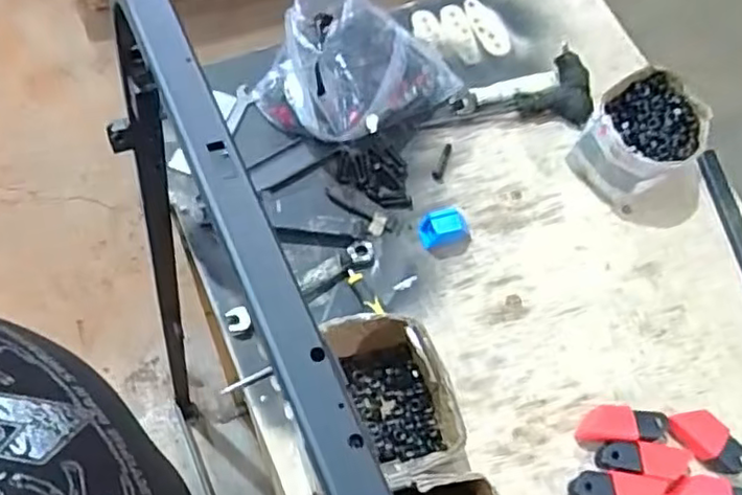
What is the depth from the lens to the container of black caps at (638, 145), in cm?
76.4
